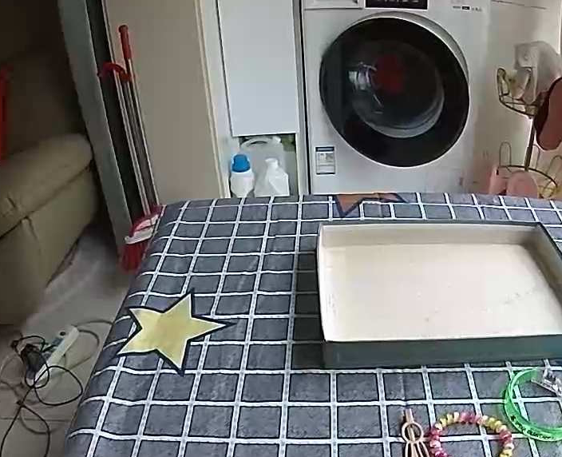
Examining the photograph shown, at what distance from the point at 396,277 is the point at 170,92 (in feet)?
3.19

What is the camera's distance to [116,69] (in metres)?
1.20

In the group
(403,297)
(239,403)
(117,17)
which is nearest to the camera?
(239,403)

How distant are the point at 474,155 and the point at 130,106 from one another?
3.788 ft

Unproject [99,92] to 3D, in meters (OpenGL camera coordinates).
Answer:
(-0.517, 0.410, -1.324)

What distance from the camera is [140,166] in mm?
1406

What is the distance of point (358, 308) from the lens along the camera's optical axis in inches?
19.92

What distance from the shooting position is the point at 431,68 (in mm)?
1382

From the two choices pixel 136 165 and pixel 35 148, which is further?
pixel 136 165

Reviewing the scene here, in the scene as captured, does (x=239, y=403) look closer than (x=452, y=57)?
Yes

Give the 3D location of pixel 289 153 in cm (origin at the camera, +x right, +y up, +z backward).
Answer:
(2.8, 26.8, -175.2)

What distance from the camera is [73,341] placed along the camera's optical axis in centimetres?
130.6

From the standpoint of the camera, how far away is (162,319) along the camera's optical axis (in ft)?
1.72

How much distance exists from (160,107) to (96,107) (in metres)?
0.21

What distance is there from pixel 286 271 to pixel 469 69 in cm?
125.6

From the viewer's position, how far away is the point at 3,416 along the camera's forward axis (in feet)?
3.56

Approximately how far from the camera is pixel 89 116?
1.38 meters

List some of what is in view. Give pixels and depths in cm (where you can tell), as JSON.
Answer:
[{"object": "pastel bead bracelet", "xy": [472, 445]}, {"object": "green bangle", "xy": [544, 405]}, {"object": "shallow empty tray", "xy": [456, 353], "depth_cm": 42.1}, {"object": "table", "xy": [228, 429], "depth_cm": 39.1}]
